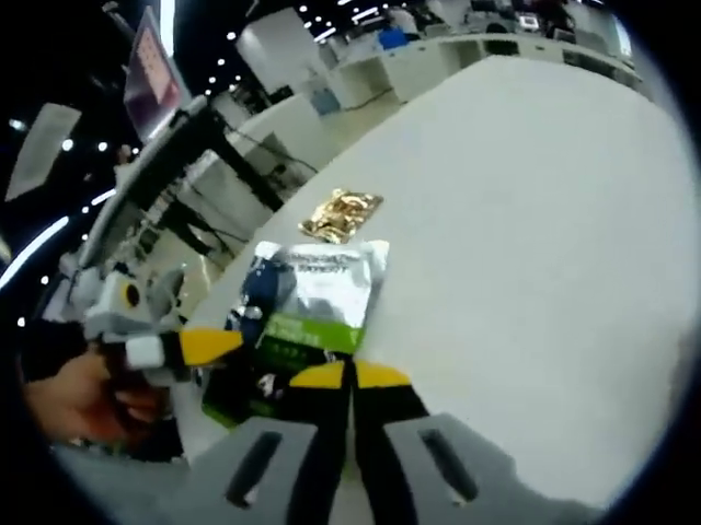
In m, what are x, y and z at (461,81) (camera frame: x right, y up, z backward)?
(0.227, 0.369, -0.320)

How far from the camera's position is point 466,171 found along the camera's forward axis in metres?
0.172

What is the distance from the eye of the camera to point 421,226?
16.0 cm

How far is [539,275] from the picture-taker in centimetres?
9.9

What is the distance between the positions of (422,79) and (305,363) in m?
2.645

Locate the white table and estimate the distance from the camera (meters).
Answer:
(526, 220), 0.120 meters

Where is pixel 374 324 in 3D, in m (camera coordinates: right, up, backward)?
(0.014, -0.038, -0.134)

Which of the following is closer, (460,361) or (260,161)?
(460,361)

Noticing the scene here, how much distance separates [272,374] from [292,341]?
2.8 cm

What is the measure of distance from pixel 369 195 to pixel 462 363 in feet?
0.539

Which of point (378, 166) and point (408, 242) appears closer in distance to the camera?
point (408, 242)

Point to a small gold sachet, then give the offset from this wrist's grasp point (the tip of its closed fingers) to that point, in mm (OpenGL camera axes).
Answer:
(340, 214), offset (-21, 98, -82)

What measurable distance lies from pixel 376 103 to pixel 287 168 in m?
1.920

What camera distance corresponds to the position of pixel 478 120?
211mm

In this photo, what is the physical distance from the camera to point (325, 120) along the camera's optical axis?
304.8cm

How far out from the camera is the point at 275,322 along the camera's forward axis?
164mm

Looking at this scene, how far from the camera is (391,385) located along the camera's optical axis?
0.087 metres

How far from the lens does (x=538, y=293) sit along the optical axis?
0.310 ft

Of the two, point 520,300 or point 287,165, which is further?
point 287,165
